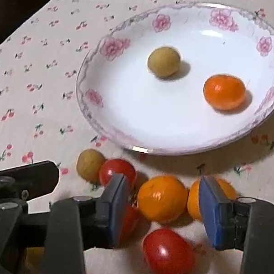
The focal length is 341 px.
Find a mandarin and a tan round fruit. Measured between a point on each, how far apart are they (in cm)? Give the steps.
Mandarin: pixel (225, 92), depth ≈ 27.1 cm
Tan round fruit: pixel (164, 61), depth ≈ 31.3 cm
Difference across the image ≈ 5.7 cm
Depth difference = 31.3 − 27.1 = 4.2 cm
Straight-line distance = √(difference across the image² + depth difference²) = √(5.7² + 4.2²) = 7.1 cm
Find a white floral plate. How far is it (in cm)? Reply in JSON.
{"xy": [113, 121], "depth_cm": 28.9}
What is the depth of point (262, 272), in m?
0.06
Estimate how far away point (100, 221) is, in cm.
9.8
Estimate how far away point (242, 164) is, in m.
0.25
